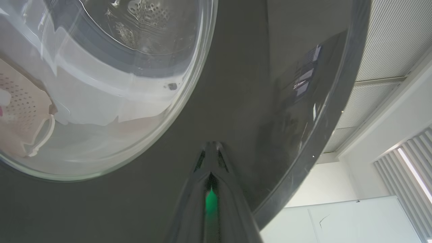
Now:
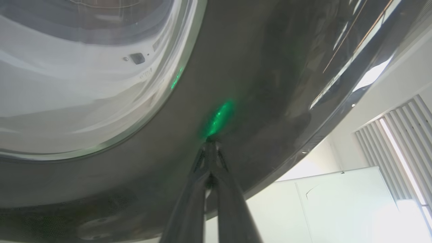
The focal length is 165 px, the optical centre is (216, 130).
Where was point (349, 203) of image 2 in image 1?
[367, 234]
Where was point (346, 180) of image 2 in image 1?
[362, 208]
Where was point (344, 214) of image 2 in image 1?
out of view
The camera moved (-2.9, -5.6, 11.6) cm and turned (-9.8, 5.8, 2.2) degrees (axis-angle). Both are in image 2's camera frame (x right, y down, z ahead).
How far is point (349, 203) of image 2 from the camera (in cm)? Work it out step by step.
Same point in image 1: (367, 234)
Lens distortion: too large to triangulate
Depth: about 119.4 cm
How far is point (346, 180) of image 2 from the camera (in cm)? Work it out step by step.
Same point in image 1: (362, 208)
Lens distortion: too large to triangulate
Depth: about 126.0 cm
